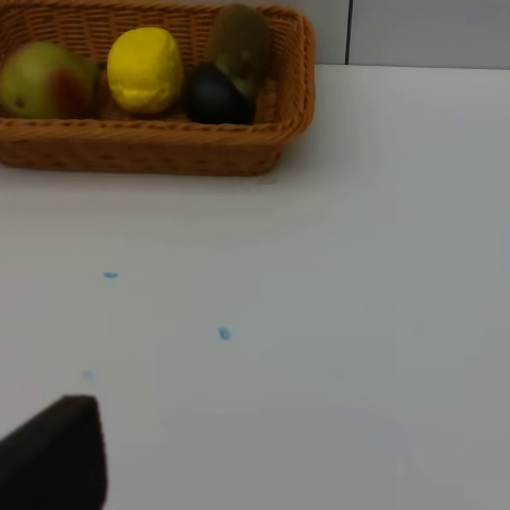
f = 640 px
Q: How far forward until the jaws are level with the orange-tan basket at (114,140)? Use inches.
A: Roughly 15.1 inches.
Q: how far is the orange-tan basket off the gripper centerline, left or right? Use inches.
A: My estimate is 6.5 inches to the left.
